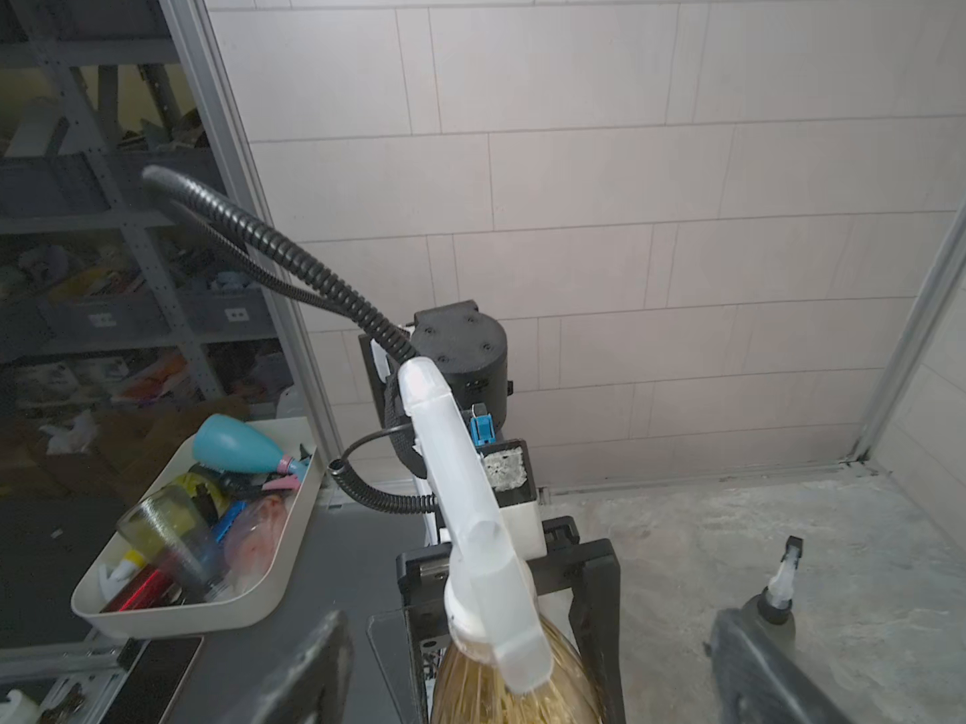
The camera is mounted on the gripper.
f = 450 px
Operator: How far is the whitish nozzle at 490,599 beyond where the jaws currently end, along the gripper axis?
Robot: approx. 1.9 cm
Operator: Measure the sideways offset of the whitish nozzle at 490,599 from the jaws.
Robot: left 1.1 cm
